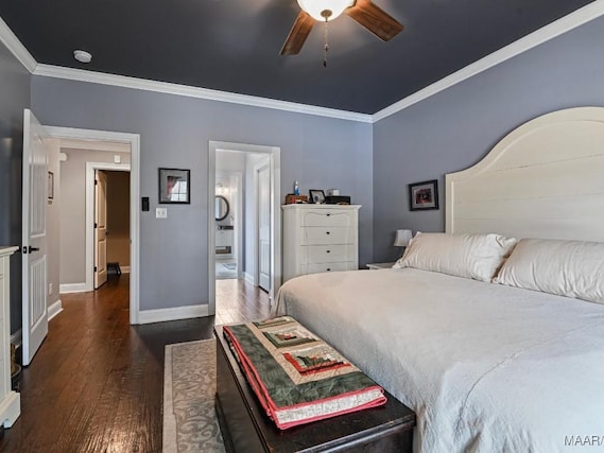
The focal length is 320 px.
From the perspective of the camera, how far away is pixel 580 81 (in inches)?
91.2

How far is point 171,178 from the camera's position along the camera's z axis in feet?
11.5

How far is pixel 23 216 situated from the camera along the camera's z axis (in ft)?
7.68

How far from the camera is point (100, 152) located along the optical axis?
4840 millimetres

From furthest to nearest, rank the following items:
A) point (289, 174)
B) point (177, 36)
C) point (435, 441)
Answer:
point (289, 174)
point (177, 36)
point (435, 441)

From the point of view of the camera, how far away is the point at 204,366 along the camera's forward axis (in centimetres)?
239

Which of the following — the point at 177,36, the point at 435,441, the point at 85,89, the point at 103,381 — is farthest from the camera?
the point at 85,89

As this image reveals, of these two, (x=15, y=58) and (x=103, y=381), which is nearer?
(x=103, y=381)

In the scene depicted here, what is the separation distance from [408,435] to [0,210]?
3.21 meters

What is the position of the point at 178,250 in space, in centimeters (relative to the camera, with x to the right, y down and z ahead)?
(-140, 28, 355)

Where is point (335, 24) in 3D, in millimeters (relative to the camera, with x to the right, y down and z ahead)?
(257, -1542, 2433)

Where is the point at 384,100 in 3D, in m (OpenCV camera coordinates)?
(1.02, -1.57, 3.96)

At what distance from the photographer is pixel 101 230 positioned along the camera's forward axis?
540 centimetres

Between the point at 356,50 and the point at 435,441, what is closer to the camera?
the point at 435,441

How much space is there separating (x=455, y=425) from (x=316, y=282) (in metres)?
1.26

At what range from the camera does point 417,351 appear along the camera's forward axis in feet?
3.70

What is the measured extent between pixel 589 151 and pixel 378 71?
6.10 ft

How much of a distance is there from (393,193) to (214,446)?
11.3 feet

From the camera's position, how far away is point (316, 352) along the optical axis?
1333 mm

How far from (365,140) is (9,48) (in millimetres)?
3860

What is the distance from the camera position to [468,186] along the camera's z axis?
3109 millimetres

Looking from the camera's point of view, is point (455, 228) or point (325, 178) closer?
point (455, 228)

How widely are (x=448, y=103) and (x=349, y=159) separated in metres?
1.41
